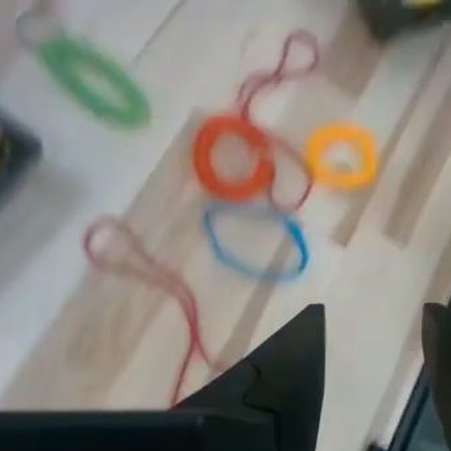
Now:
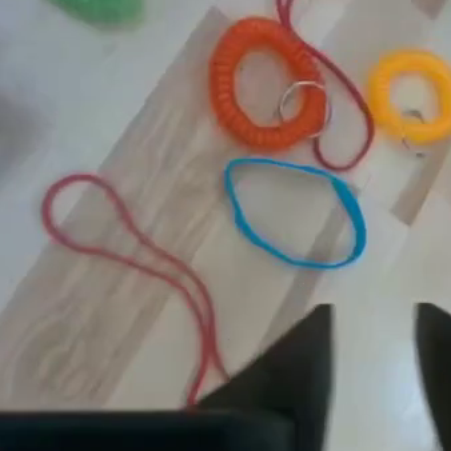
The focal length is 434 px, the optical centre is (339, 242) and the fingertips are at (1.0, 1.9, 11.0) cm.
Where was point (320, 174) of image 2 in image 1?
[274, 213]
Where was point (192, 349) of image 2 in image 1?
[182, 339]
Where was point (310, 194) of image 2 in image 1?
[267, 227]
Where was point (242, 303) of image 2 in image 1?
[218, 305]
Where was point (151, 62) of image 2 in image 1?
[155, 147]
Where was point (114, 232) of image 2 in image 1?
[130, 257]
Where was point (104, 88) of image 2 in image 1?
[125, 166]
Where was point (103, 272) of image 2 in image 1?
[123, 285]
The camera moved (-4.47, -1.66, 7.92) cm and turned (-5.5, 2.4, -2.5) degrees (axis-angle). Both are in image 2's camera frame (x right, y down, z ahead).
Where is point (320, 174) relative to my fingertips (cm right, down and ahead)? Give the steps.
In image 1: (274, 213)
Lens distortion: small
Corrected for the turn = (274, 213) rotated by (5.5, -2.4, 2.5) degrees = (257, 167)
Shift in x = 257 − 320 = -63 px
Pixels from centre = 257 − 339 = -82 px
Depth = (focal length × move right − pixels from centre × move ahead) ÷ shift = (434 × (-4.47) − (-82) × 7.92) ÷ (-63) = (-1939.98 − (-649.44)) ÷ (-63) = -1290.54 ÷ (-63) = 20.5 cm
Right of the camera = (x − centre x) × depth ÷ focal length = (320 − 339) × 20.5 ÷ 434 = -0.9 cm
Down from the camera = (y − centre y) × depth ÷ focal length = (174 − 242) × 20.5 ÷ 434 = -3.2 cm
Offset = (right, down, depth) − fingertips = (-0.9, -3.2, 20.5) − (1.0, 1.9, 11.0) = (-1.9, -5.1, 9.5) cm
If I closed now, would that point be between the fingertips? no
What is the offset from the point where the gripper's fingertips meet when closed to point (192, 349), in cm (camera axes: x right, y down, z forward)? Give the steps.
In image 1: (182, 339)
Lens distortion: small
Corrected for the turn = (182, 339) rotated by (5.5, -2.4, 2.5) degrees = (161, 290)
Shift in y = 290 − 349 = -59 px
Pixels from centre = 290 − 242 = 48 px
Depth = (focal length × move down − pixels from centre × move ahead) ÷ shift = (434 × (-1.66) − 48 × 7.92) ÷ (-59) = (-720.44 − 380.16) ÷ (-59) = -1100.6 ÷ (-59) = 18.7 cm
Right of the camera = (x − centre x) × depth ÷ focal length = (192 − 339) × 18.7 ÷ 434 = -6.3 cm
Down from the camera = (y − centre y) × depth ÷ focal length = (349 − 242) × 18.7 ÷ 434 = 4.6 cm
Offset = (right, down, depth) − fingertips = (-6.3, 4.6, 18.7) − (1.0, 1.9, 11.0) = (-7.3, 2.7, 7.7) cm
If I closed now, would that point be between the fingertips? no
